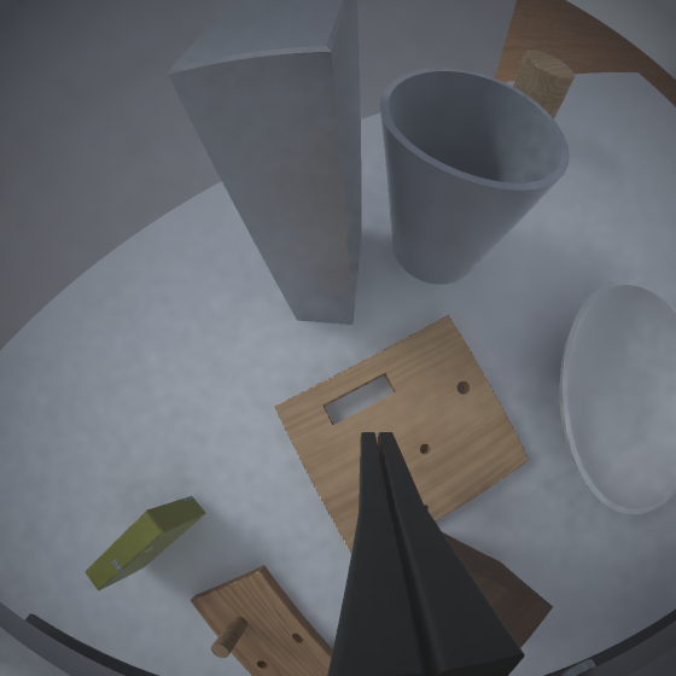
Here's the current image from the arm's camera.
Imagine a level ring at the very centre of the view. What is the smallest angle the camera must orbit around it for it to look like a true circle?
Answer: about 16°
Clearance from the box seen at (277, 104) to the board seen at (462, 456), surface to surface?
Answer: about 0.021 m
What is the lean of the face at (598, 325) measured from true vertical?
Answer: about 48°
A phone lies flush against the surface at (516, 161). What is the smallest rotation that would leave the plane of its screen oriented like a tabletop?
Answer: about 83°
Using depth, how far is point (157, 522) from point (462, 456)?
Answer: about 0.146 m
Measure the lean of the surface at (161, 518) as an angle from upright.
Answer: about 1°
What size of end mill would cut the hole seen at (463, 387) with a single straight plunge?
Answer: about 0.007 m
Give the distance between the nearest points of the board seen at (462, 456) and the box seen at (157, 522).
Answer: about 0.064 m
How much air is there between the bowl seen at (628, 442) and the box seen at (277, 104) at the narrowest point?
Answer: about 0.105 m
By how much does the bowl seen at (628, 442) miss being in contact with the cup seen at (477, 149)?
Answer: about 0.055 m
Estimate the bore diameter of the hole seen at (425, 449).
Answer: about 0.005 m
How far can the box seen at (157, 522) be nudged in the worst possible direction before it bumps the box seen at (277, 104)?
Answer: about 0.116 m
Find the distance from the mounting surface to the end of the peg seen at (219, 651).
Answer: about 0.031 m
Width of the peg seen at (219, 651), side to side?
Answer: about 0.009 m
